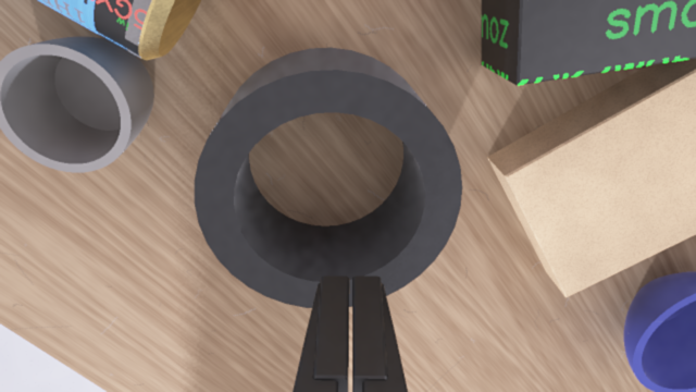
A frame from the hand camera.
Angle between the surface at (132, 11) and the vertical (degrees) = 74
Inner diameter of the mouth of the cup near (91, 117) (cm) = 4.1
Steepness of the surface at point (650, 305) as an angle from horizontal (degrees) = 70
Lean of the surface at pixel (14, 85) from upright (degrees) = 1
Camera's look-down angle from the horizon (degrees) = 63
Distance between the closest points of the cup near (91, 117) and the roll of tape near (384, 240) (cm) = 2.7
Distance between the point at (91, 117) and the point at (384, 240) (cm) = 14.2
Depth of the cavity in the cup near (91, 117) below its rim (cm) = 3.4
